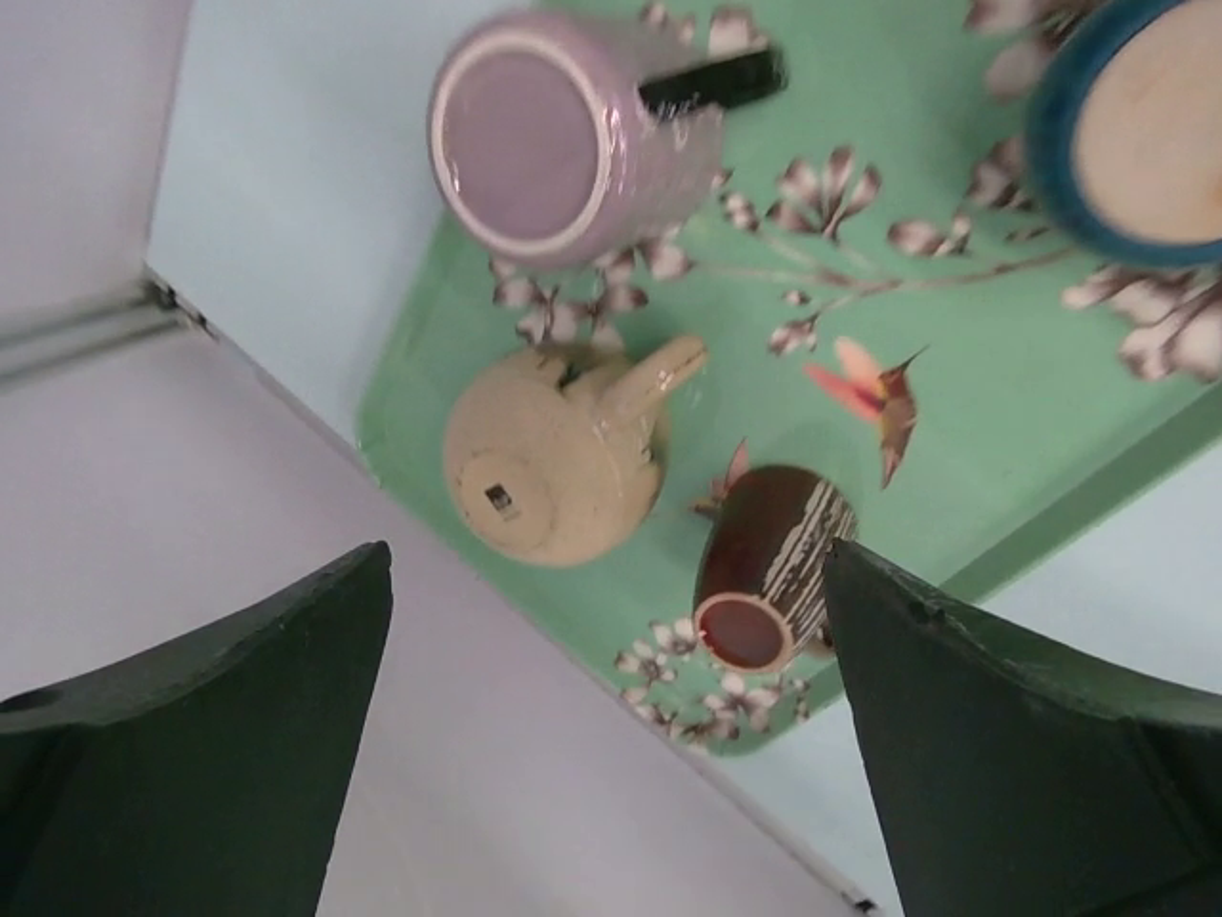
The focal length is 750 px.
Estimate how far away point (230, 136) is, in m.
0.411
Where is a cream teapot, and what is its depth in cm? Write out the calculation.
Position in the image: (554, 449)
Opposite edges: (443, 463), (664, 449)
Apparent size = sqrt((664 - 443)^2 + (463 - 449)^2) = 221 px
True size ≈ 9.7 cm
Distance = focal length * true size / apparent size = 750 * 9.7 / 221 = 32.9 cm
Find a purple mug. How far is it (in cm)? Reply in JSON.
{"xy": [554, 134], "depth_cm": 24.3}
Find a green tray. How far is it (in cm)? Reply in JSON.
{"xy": [993, 409], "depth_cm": 30.5}
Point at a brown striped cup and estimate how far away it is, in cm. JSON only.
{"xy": [774, 564], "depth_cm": 29.9}
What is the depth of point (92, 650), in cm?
38.7
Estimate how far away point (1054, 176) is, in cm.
21.5
